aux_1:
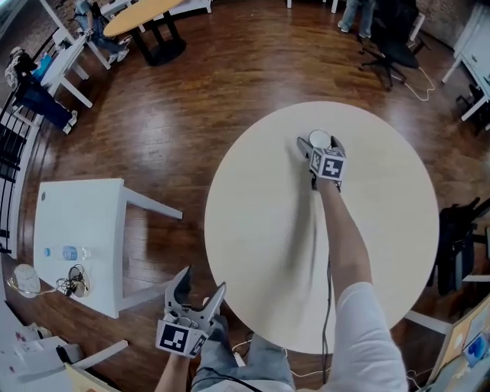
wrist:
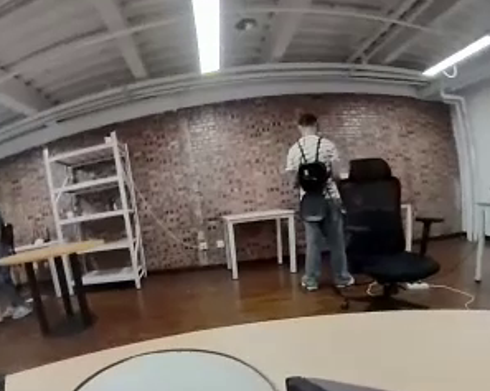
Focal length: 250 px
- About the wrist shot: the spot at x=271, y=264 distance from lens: 370 cm
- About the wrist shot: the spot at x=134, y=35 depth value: 252 cm
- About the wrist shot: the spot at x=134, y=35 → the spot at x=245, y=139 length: 201 cm
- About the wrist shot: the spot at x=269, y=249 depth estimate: 387 cm
